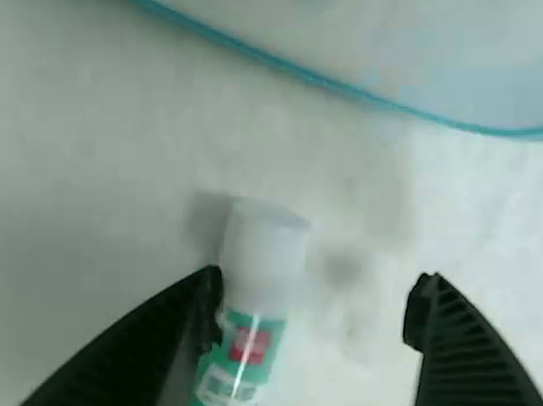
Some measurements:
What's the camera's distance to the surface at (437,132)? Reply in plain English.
It's about 18.3 centimeters away.
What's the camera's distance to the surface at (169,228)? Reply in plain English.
It's about 18.9 centimeters away.
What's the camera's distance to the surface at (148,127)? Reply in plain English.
It's about 18.2 centimeters away.
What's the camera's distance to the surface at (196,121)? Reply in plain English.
It's about 18.1 centimeters away.
